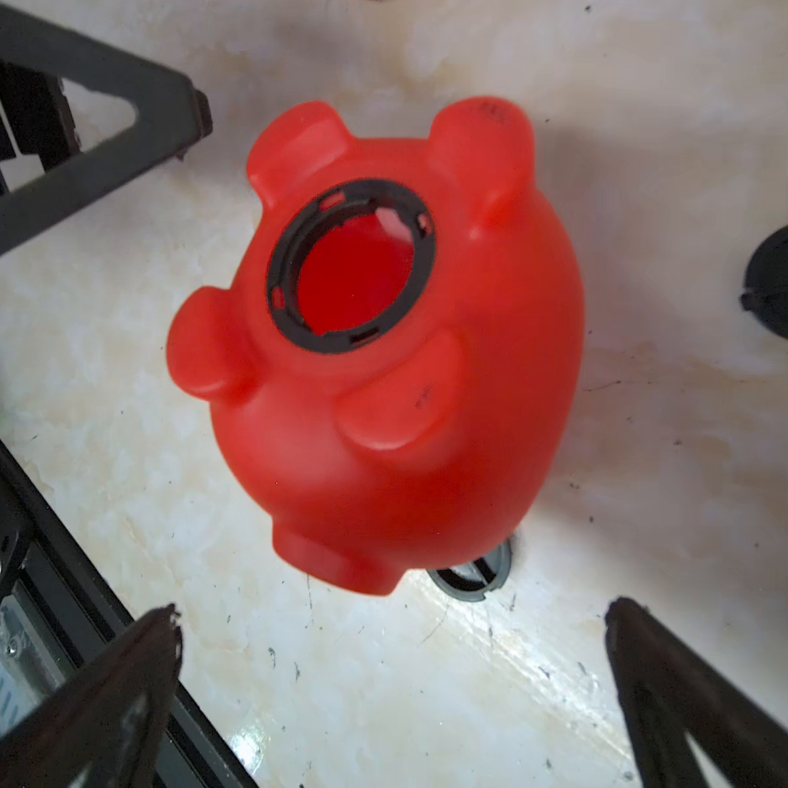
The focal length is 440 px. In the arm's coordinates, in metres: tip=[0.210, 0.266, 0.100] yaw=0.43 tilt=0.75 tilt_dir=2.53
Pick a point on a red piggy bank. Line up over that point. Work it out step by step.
Red piggy bank: pixel (383, 356)
Where the gripper would land: (488, 553)
Offset right in the picture ≈ 0.004 m
Offset up in the picture ≈ 0.053 m
Picture right, in the arm's axes = (cos(yaw), sin(yaw)) = (cos(0.43), sin(0.43)) = (0.909, 0.417)
Picture up, in the arm's axes = (-sin(yaw), cos(yaw)) = (-0.417, 0.909)
Move = offset right × picture right + offset up × picture up = 0.004 × (0.909, 0.417) + 0.053 × (-0.417, 0.909) = (-0.018, 0.050) m
Goal = tip + move = (0.210, 0.266) + (-0.018, 0.050) = (0.192, 0.316) m
Distance to move = √((-0.018)² + 0.050²) = 0.053 m
Already lined up (within 0.02 m)? 0.053 ≥ 0.02, so no
